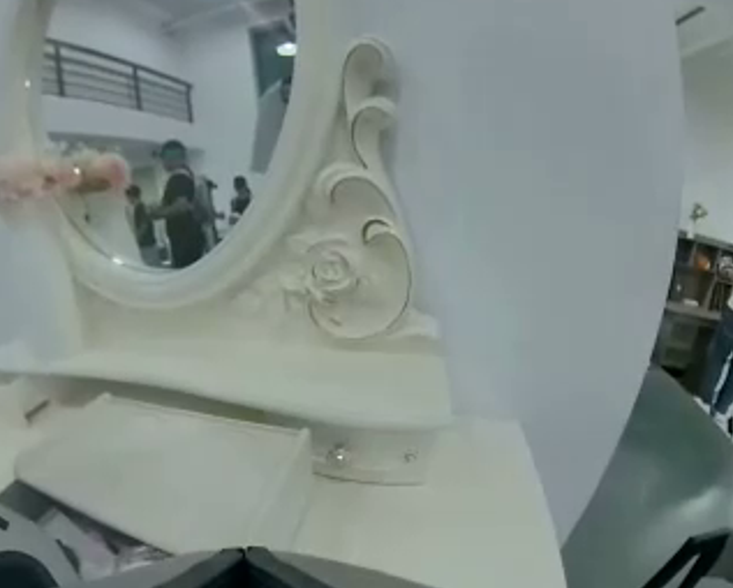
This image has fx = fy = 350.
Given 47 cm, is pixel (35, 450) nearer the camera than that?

Yes.

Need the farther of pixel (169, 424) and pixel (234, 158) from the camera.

Pixel (234, 158).

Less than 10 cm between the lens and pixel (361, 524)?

No.

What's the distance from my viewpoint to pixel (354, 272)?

37.9 cm.

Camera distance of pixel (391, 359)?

39.3 cm.

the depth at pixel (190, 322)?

42.2 cm.

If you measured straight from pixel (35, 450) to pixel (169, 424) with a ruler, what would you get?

13.4 cm.

